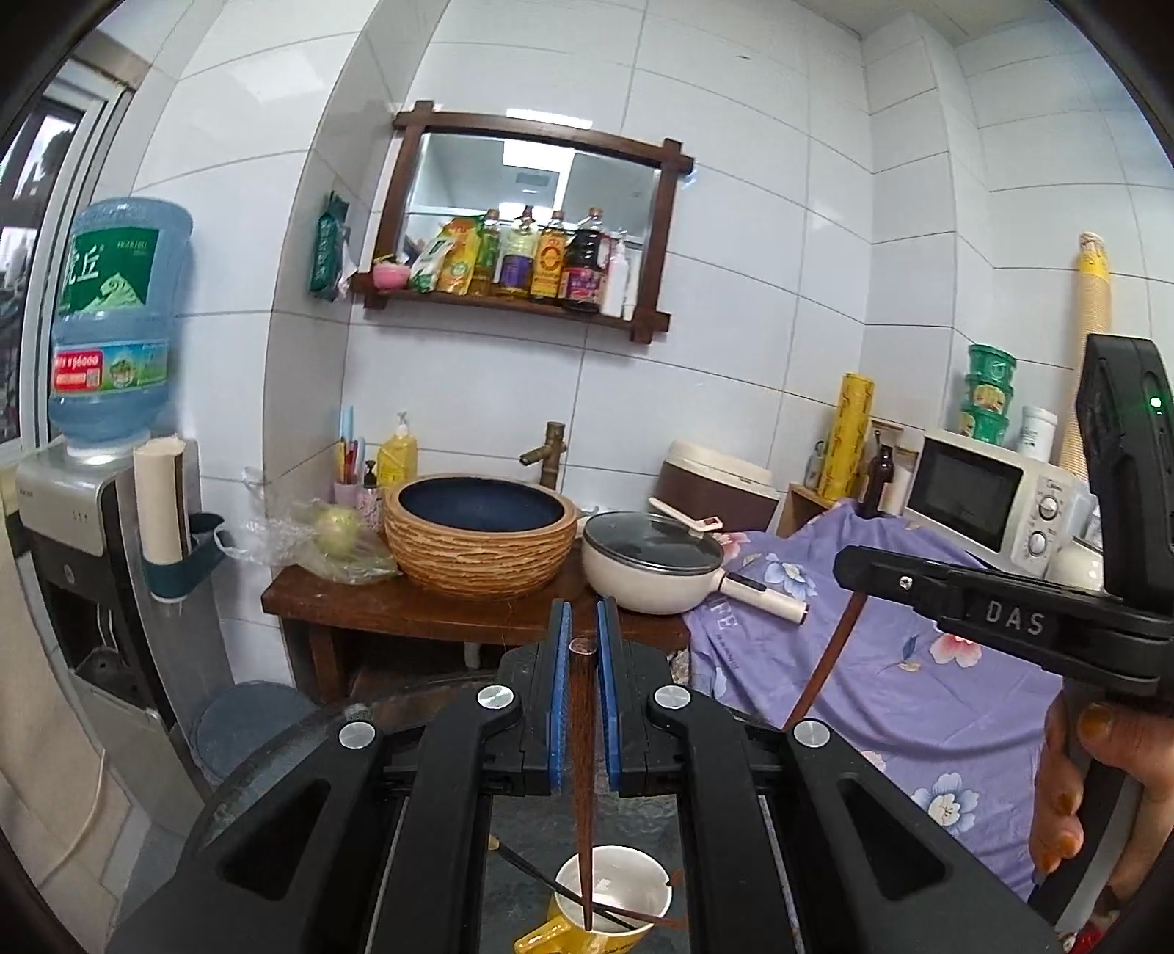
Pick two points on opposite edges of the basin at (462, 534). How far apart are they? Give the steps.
Actual span ≈ 34.3 cm
Edge pixels: (385, 528), (570, 547)
Span in pixels = √((570 - 385)² + (547 - 528)²) = 186 px
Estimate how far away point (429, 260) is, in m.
0.87
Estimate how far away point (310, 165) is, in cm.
51.1
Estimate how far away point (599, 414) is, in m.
1.14
